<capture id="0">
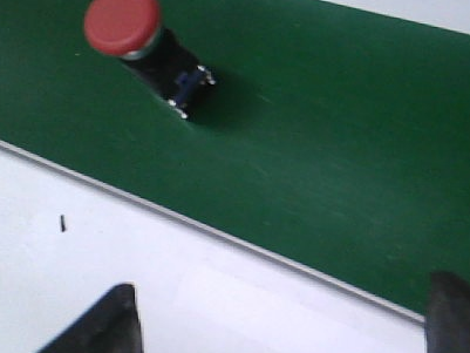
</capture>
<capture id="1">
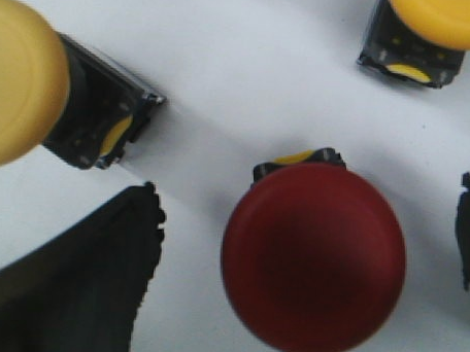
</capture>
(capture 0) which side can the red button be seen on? Left
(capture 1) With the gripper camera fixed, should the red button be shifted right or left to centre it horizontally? Left
